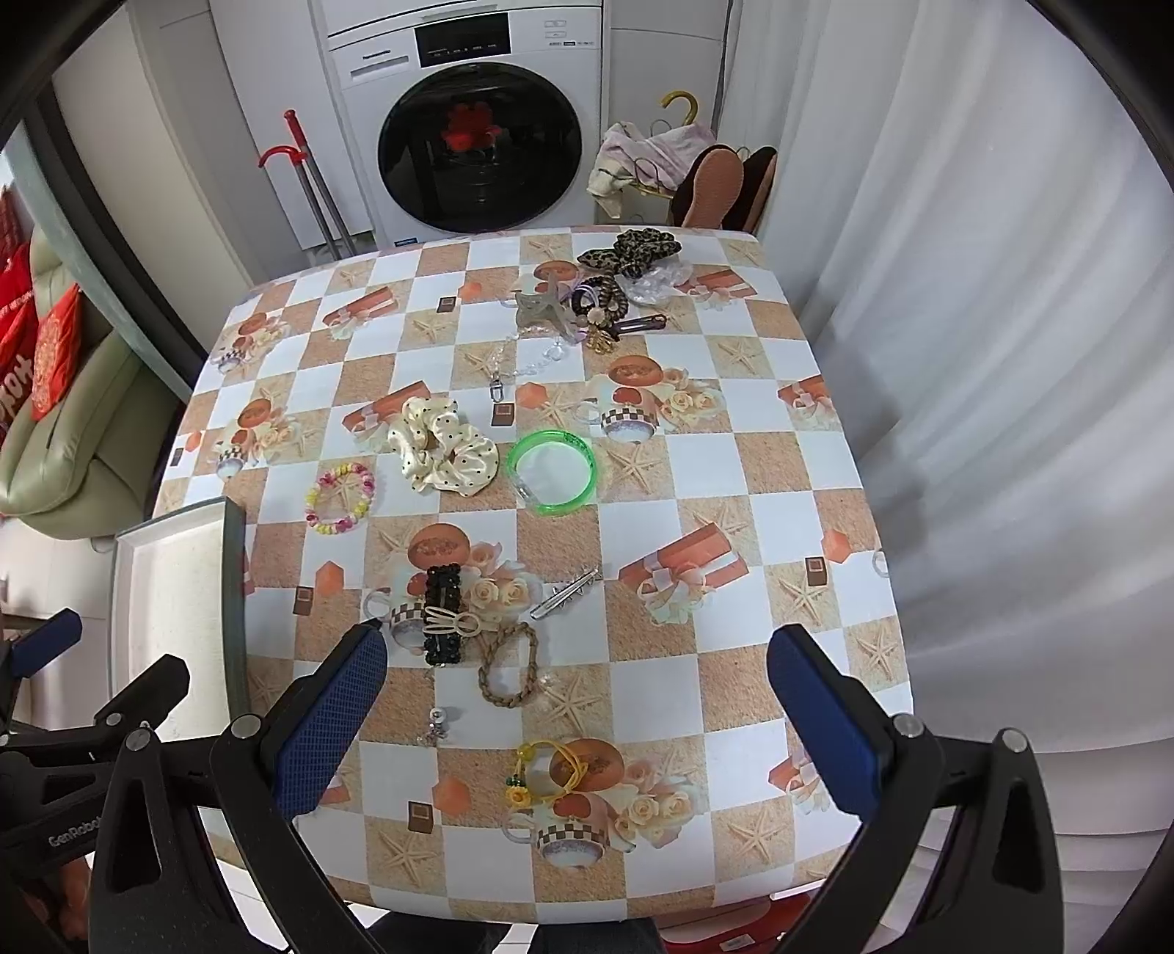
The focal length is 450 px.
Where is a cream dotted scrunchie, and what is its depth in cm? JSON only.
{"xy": [441, 445], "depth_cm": 36.7}
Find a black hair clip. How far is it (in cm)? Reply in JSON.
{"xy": [442, 613], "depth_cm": 31.8}
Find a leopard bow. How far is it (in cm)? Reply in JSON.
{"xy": [628, 254], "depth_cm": 46.5}
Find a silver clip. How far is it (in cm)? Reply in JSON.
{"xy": [567, 591], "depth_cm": 33.6}
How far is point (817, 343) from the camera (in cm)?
63.6
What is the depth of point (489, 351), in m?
0.442
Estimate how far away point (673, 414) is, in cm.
40.8
